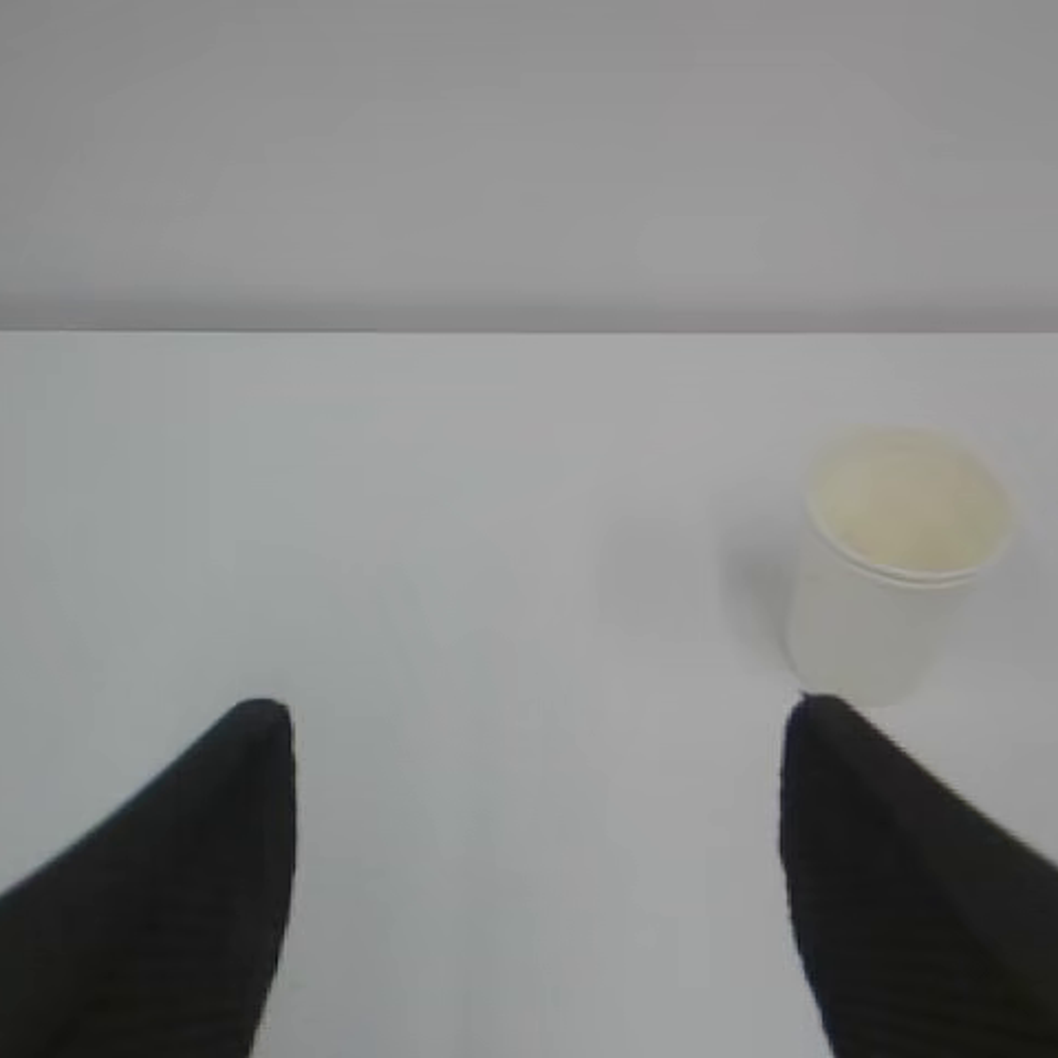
What is the length of the paper cup at its widest or tallest, whichever is longer? In mm, please. Leave out the unit.
101

If I'm looking through this camera, how far away is the paper cup? In mm, please. Leave out the unit.
399

